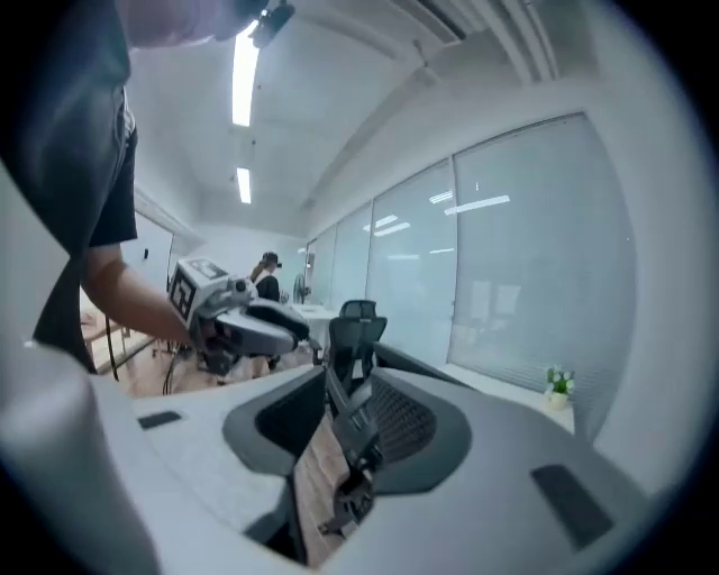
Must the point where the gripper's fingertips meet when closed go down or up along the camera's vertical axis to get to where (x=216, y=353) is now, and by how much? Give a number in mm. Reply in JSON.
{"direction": "down", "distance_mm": 28}

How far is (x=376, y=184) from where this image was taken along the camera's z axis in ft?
6.70

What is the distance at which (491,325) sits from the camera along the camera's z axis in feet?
2.96

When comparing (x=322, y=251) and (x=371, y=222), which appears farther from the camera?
(x=322, y=251)

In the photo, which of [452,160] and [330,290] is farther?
[330,290]

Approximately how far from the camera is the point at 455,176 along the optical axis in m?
1.13

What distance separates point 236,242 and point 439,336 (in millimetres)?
4890

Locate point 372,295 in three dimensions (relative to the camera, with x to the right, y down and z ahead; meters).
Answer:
(0.164, 0.121, 1.985)

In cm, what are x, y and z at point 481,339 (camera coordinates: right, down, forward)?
(80.9, 35.6, 94.7)

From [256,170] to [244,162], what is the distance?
329 millimetres

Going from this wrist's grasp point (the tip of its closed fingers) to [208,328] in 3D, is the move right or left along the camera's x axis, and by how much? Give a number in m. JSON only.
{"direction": "left", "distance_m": 0.162}

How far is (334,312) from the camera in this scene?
2766 millimetres

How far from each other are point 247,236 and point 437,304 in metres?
4.71

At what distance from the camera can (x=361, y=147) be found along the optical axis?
2463mm

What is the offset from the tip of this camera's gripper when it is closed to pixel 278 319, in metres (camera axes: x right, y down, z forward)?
(-0.106, -0.005, 0.116)

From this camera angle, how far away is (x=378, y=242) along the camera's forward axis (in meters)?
1.97

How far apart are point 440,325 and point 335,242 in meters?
2.37

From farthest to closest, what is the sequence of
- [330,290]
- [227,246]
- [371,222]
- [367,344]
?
[227,246] → [330,290] → [371,222] → [367,344]

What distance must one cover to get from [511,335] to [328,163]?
354.2 centimetres

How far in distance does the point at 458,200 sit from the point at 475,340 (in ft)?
3.42

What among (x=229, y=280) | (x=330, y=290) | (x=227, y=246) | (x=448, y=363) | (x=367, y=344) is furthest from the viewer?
(x=227, y=246)

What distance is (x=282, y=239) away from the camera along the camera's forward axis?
4.40 m

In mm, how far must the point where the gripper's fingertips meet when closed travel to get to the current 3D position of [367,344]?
1333

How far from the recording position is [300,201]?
4222mm

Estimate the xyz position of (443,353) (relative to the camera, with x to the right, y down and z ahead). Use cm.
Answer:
(64.2, 51.3, 116.0)

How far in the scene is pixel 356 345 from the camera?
1.33 m

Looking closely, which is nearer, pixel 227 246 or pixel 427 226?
pixel 427 226
